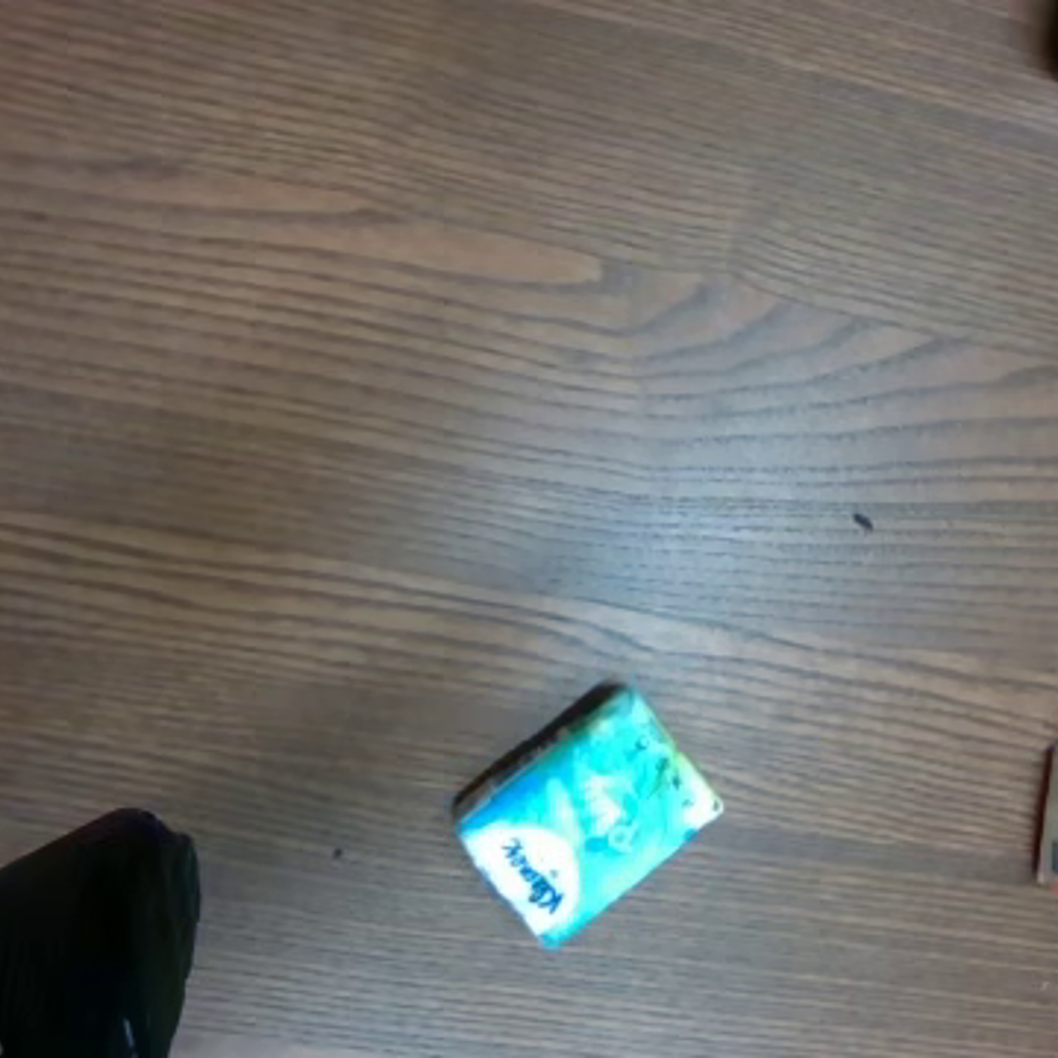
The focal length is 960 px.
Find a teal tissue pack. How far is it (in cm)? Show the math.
Position in the image: (583, 812)
Edge pixels: (491, 886), (675, 744)
Apparent size = sqrt((675 - 491)^2 + (886 - 744)^2) = 232 px
Physical size: about 7.5 cm
Distance = focal length * physical size / apparent size = 960 * 7.5 / 232 = 31.0 cm
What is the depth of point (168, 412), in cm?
31.7
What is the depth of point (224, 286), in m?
0.321
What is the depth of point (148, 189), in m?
0.318
